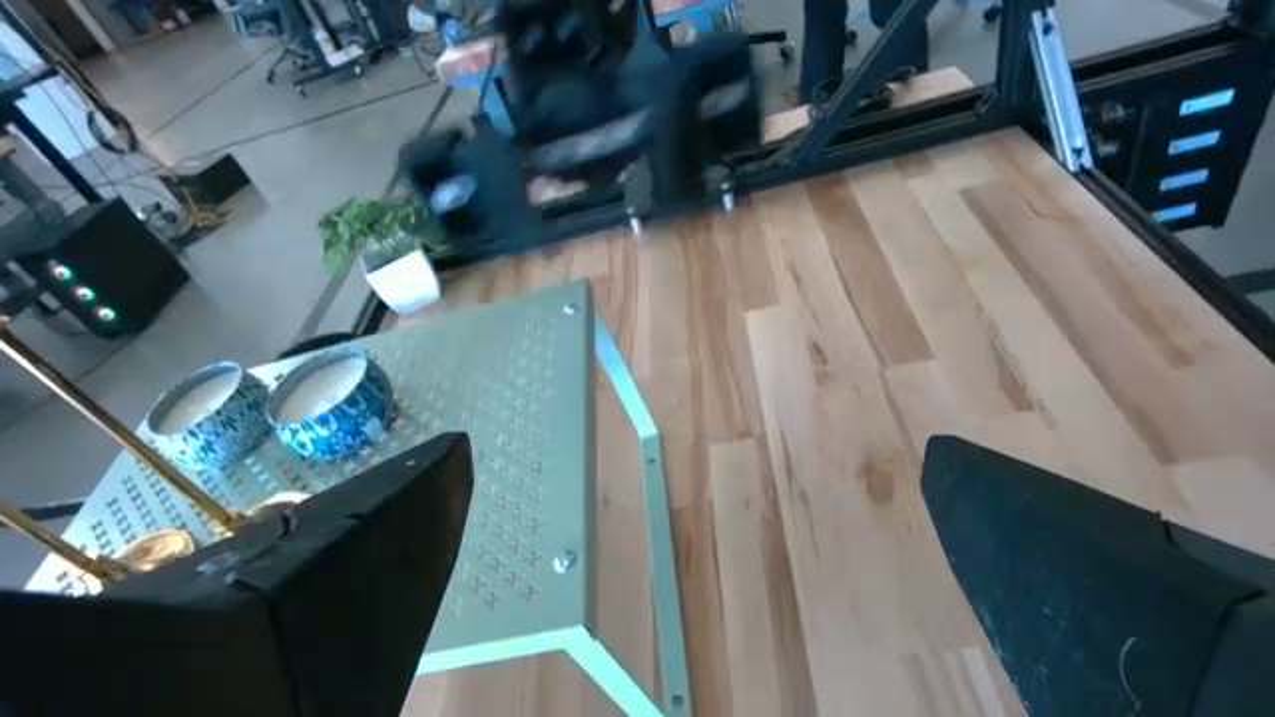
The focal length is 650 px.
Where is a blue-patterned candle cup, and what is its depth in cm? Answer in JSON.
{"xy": [329, 409], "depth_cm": 33.0}
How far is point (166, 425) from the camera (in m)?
0.364
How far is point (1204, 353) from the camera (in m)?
0.417
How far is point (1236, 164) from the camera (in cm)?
69.0
